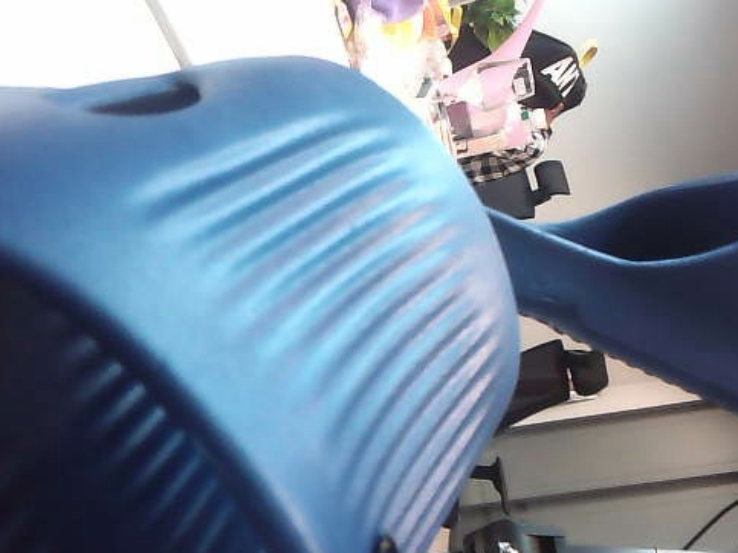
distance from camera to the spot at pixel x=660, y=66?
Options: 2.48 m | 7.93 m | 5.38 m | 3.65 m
3.65 m
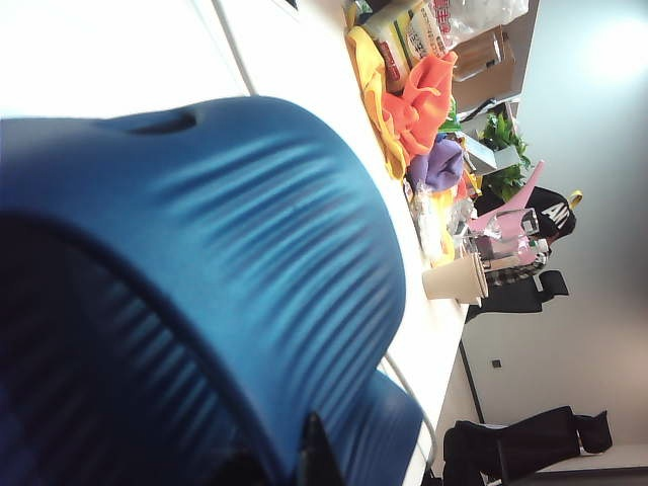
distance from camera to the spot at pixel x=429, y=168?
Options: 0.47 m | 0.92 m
0.92 m
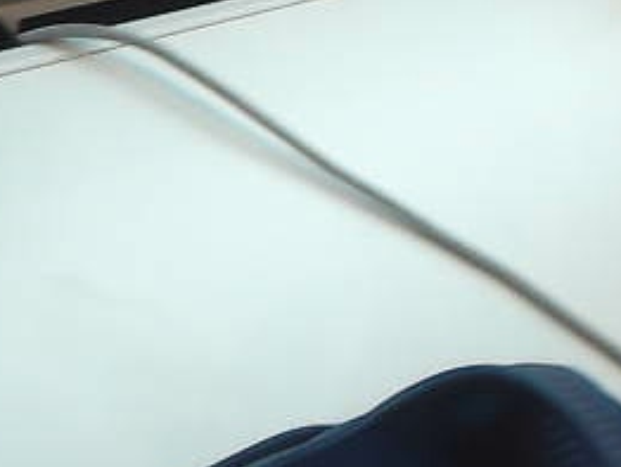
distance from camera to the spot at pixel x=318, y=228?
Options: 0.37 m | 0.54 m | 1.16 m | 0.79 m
0.54 m
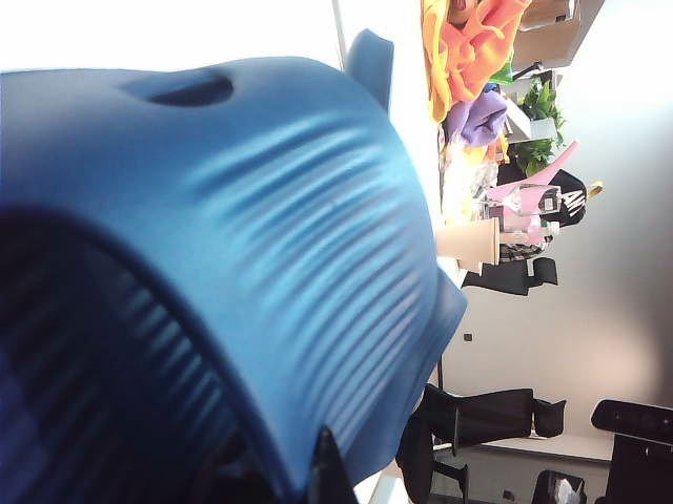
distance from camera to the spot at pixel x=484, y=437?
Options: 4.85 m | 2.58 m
2.58 m
